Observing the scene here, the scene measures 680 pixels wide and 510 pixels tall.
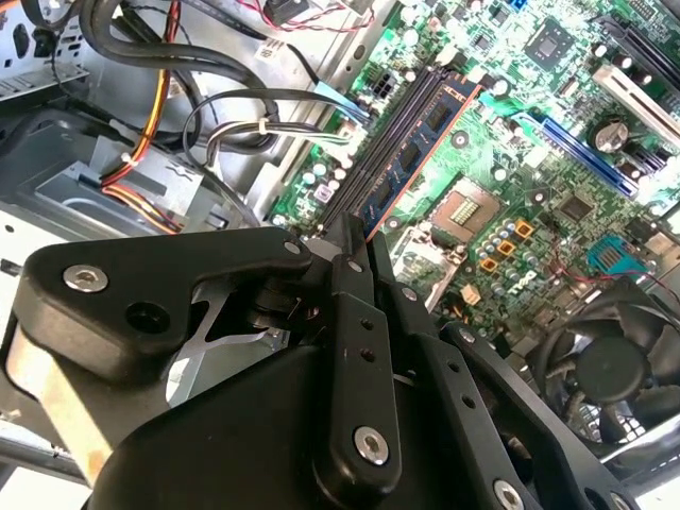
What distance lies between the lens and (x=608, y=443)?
0.781 feet

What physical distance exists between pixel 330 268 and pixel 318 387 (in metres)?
0.048

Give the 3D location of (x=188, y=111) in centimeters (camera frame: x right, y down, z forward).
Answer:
(-9.8, -9.4, 27.4)

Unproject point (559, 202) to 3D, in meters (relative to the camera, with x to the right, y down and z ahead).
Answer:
(0.161, -0.038, 0.305)

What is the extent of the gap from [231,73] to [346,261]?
15.6 centimetres

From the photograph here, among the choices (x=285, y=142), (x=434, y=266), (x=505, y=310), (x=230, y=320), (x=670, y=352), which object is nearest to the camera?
(x=230, y=320)

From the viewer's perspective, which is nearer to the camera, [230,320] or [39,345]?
[39,345]

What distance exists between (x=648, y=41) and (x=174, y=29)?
0.273 meters

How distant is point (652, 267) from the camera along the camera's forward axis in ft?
0.976

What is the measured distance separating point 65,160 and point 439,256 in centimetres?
25.9

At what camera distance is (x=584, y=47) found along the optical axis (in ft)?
0.819

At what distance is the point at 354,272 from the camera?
0.397 feet

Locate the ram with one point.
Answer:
(417, 149)

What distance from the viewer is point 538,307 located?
0.357 meters

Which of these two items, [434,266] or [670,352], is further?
[434,266]

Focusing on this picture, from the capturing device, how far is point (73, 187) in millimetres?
281

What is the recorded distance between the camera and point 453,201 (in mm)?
303

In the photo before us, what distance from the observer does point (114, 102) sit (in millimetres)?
277
